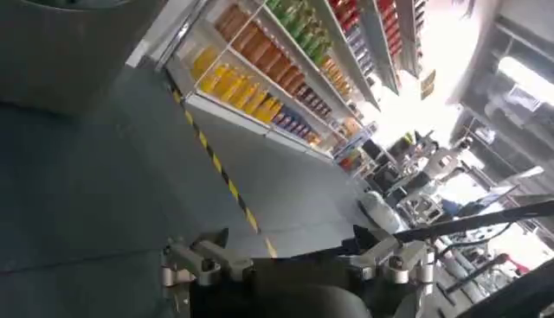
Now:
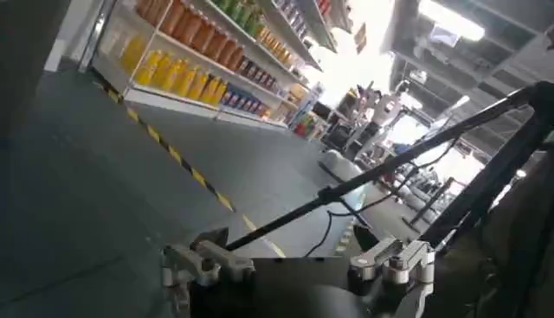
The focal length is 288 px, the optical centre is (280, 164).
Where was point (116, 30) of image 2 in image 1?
[193, 40]
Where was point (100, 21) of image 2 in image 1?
[183, 29]
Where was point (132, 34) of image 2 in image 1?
[206, 45]
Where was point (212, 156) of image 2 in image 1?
[251, 172]
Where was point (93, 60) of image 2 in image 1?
[168, 63]
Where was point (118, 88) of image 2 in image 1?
[182, 91]
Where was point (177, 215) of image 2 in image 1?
[202, 223]
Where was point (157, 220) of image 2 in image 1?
[182, 224]
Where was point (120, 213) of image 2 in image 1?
[151, 208]
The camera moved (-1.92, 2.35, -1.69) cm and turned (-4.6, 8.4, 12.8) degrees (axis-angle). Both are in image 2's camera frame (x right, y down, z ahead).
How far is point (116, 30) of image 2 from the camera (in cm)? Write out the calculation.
In image 1: (193, 40)
Lens distortion: small
Without the rotation = (193, 40) rotated by (4.6, -8.4, -12.8) degrees = (109, 32)
Disparity in x = 109 - 116 = -7 px, too small to triangulate
Depth by eye: about 158.5 cm
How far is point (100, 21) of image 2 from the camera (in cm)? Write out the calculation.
In image 1: (183, 29)
Lens distortion: small
Without the rotation = (183, 29) rotated by (4.6, -8.4, -12.8) degrees = (94, 22)
Disparity in x = 94 - 100 = -6 px, too small to triangulate
Depth by eye: about 153.0 cm
